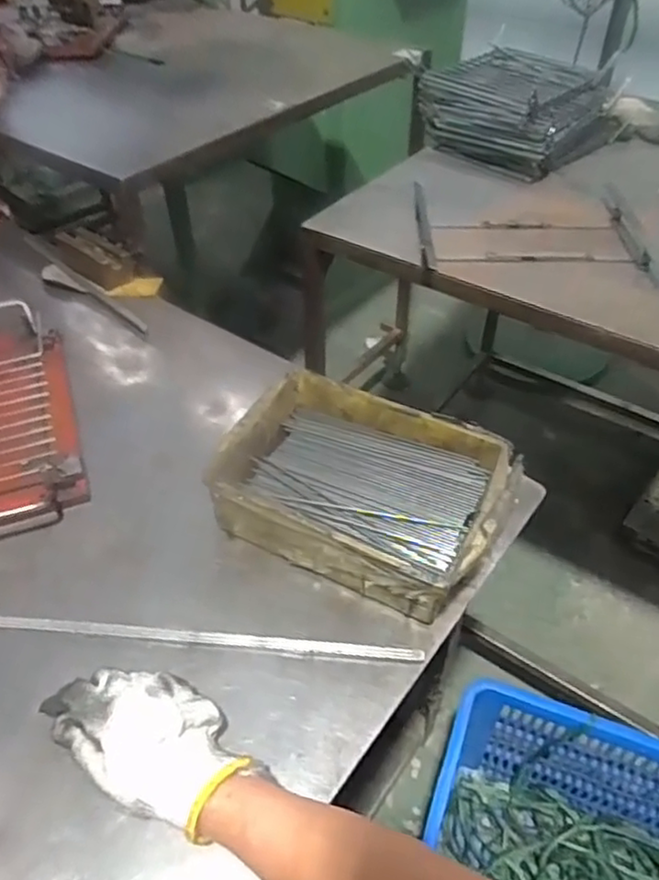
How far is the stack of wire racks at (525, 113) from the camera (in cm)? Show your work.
Endpoints: (418, 97), (606, 97)
Actual span: about 30.1 cm
Span in pixels = 606 - 418 = 188 px
Focal length: about 660 px
Distance = focal length * actual span / span in pixels = 660 * 30.1 / 188 = 105.7 cm
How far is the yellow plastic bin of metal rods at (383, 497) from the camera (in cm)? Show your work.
Endpoints: (230, 429), (490, 548)
Actual span: about 27.1 cm
Span in pixels = sqrt((490 - 230)^2 + (548 - 429)^2) = 286 px
Distance = focal length * actual span / span in pixels = 660 * 27.1 / 286 = 62.5 cm
